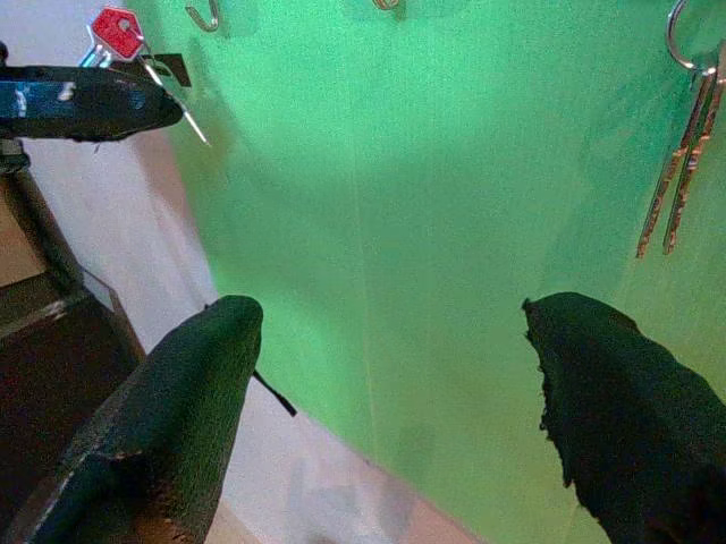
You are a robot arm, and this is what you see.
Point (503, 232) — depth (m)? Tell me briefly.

Somewhere near 0.161 m.

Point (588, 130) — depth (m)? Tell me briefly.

Somewhere near 0.127 m.

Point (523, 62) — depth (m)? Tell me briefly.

Somewhere near 0.130 m.

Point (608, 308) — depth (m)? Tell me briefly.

Somewhere near 0.089 m.

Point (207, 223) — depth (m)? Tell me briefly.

Somewhere near 0.314 m.

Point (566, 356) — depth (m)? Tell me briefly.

Somewhere near 0.085 m.

